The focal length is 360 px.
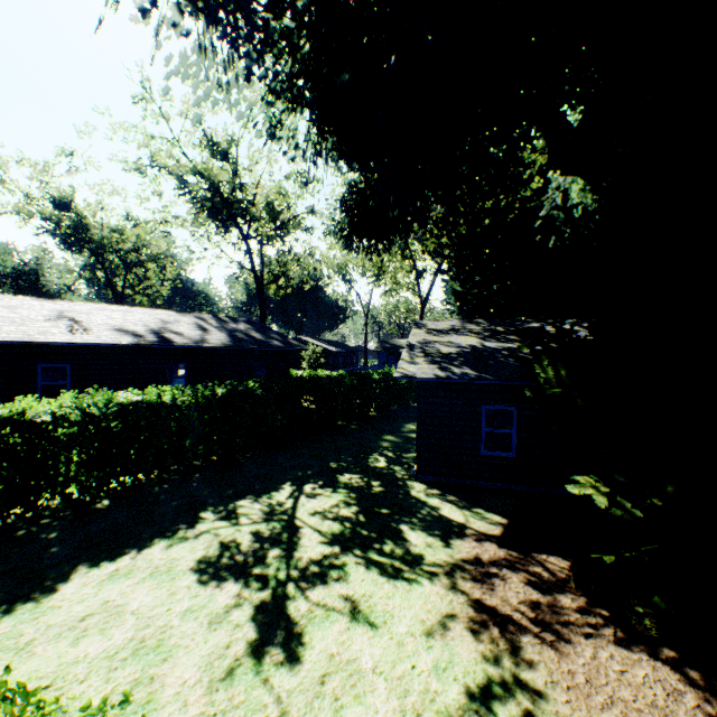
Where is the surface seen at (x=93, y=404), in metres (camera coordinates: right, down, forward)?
(-7.13, 1.25, 9.65)

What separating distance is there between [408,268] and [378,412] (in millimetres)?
15405

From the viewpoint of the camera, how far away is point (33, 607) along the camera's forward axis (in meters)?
5.89

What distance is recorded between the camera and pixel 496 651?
520 cm

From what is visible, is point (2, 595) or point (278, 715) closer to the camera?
point (278, 715)

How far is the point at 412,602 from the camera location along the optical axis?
244 inches

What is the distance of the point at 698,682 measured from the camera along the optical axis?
476 centimetres

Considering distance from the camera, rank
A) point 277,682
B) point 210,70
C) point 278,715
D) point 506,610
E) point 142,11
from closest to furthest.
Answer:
point 278,715, point 277,682, point 506,610, point 142,11, point 210,70

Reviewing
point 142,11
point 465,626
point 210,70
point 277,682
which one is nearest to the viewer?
point 277,682

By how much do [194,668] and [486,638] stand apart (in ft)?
13.8

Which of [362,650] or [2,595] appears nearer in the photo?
[362,650]

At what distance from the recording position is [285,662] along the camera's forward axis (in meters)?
4.95

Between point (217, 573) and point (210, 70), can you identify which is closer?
point (217, 573)

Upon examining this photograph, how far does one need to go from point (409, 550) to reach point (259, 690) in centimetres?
404

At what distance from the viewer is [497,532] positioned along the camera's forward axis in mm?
8672

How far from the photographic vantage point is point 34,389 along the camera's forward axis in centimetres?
1449

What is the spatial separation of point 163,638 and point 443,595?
4.54 metres

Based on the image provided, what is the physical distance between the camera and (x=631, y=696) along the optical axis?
14.9 feet

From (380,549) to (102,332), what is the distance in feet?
51.6

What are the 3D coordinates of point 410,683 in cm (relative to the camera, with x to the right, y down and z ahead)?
(68, 423, 466)

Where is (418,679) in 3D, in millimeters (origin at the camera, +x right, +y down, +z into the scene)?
(791, 4235, 4730)

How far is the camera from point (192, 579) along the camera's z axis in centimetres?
668

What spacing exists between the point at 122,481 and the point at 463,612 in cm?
911
